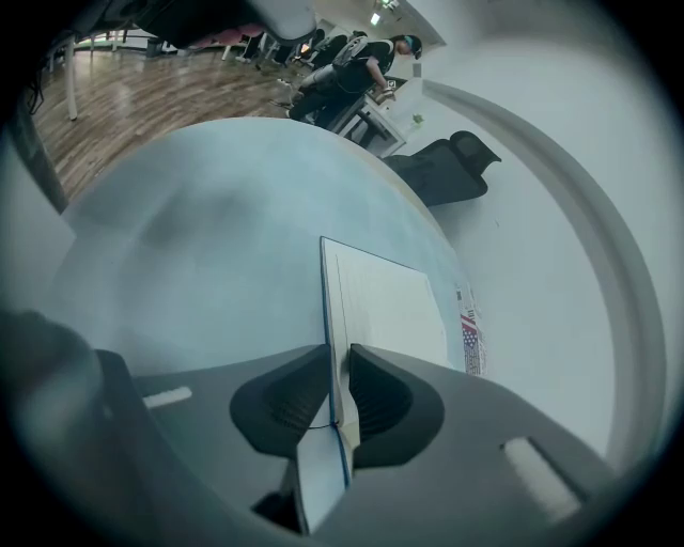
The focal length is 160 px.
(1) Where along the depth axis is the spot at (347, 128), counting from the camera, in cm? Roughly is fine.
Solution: Roughly 139 centimeters from the viewpoint.
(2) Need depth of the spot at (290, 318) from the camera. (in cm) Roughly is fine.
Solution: 11 centimeters from the camera.
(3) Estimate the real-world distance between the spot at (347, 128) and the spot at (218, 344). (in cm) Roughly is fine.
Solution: Straight line: 202 centimeters.
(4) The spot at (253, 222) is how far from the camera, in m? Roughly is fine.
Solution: Its depth is about 0.11 meters.
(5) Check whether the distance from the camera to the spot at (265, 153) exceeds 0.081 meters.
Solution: yes
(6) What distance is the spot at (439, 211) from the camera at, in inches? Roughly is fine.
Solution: Estimated at 37 inches.
